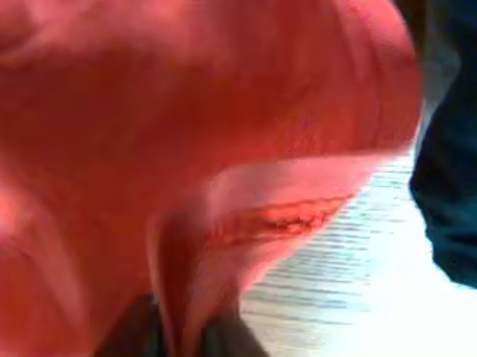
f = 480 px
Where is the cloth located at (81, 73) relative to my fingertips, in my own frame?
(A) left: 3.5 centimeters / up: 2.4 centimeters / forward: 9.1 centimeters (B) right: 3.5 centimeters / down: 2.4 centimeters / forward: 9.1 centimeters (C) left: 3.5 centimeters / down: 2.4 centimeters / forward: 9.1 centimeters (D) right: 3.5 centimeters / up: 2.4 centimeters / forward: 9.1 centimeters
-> (A) left: 3.5 centimeters / up: 2.4 centimeters / forward: 9.1 centimeters
